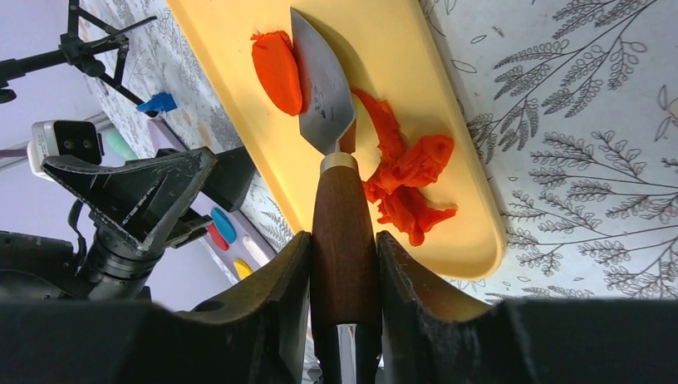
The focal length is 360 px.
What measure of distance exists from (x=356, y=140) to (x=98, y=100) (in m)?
0.800

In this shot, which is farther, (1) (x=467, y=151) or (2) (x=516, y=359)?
(1) (x=467, y=151)

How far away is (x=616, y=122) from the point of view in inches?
5.14

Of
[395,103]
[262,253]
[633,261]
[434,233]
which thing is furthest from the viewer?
[262,253]

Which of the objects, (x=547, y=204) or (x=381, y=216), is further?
(x=381, y=216)

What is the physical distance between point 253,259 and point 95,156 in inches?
10.64

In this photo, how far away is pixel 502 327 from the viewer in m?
0.035

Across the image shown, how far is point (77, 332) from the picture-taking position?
3.3 centimetres

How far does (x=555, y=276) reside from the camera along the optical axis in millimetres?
183

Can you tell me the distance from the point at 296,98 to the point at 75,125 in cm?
21.6

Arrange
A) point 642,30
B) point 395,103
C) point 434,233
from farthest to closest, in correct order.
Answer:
point 434,233
point 395,103
point 642,30

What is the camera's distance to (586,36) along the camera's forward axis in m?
0.124

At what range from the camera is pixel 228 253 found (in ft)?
2.092

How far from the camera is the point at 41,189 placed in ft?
2.610

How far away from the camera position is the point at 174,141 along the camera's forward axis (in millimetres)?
514

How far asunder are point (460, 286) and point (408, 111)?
0.415ft

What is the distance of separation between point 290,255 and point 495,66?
11.8cm

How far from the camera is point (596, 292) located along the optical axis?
0.560 feet

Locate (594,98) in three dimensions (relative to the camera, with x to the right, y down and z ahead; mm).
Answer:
(96, -35, 132)

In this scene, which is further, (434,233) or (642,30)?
(434,233)

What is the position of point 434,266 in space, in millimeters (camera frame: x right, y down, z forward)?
(63, 49, 237)

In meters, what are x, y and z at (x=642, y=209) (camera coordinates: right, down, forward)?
(0.121, 0.007, 0.139)

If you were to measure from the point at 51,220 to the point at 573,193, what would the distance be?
95.9cm
